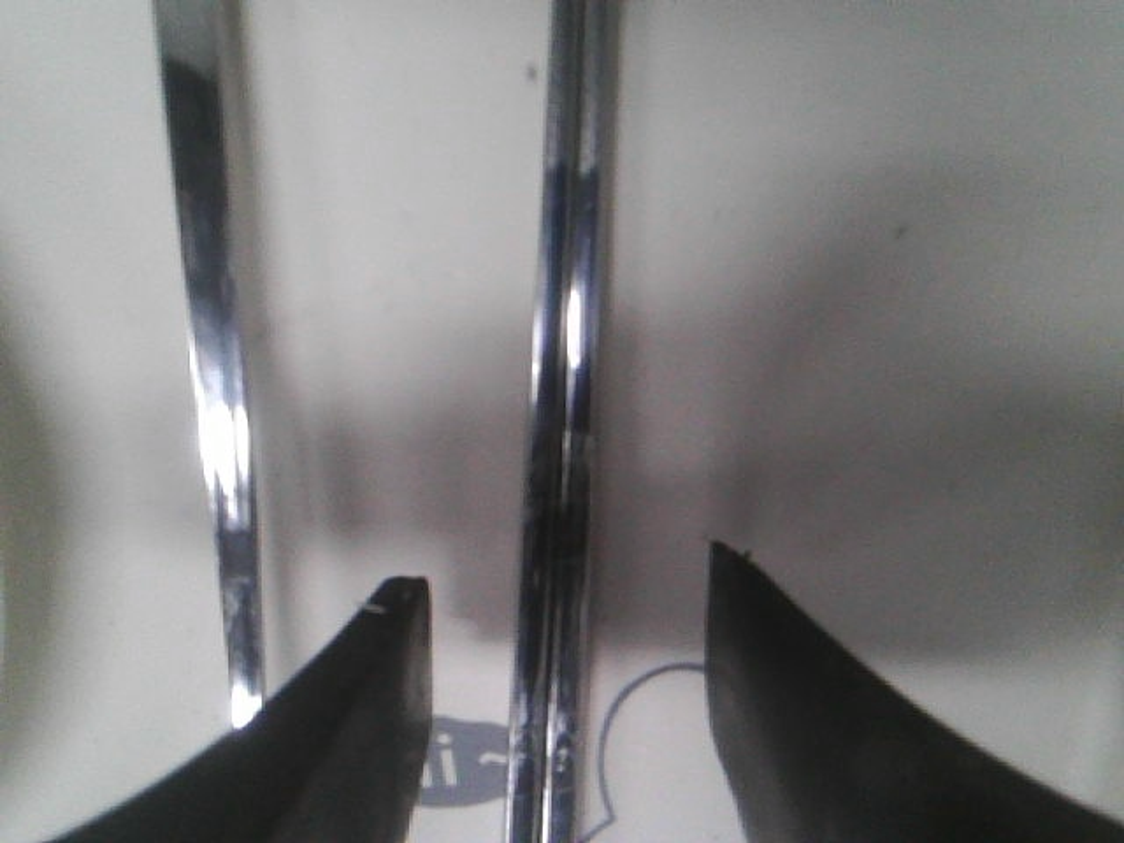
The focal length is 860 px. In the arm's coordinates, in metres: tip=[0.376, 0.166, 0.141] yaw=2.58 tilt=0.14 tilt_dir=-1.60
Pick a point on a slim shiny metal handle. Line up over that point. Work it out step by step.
Slim shiny metal handle: at (178, 62)
Where the gripper would land: (586, 573)
Error right in the image ≈ -0.053 m
Error up in the image ≈ 0.077 m
Image right, in the arm's axes = (cos(yaw), sin(yaw)) = (cos(2.58), sin(2.58)) = (-0.846, 0.533)
Image up, in the arm's axes = (-sin(yaw), cos(yaw)) = (-0.533, -0.846)
Move = error right * image right + error up * image up = -0.053 * (-0.846, 0.533) + 0.077 * (-0.533, -0.846) = (0.004, -0.093) m
Target = tip + move = (0.376, 0.166) + (0.004, -0.093) = (0.380, 0.073) m
Distance to move = sqrt(0.004^2 + (-0.093)^2) = 0.093 m
Lined up before moving (within 0.02 m)? 0.093 >= 0.02, so no
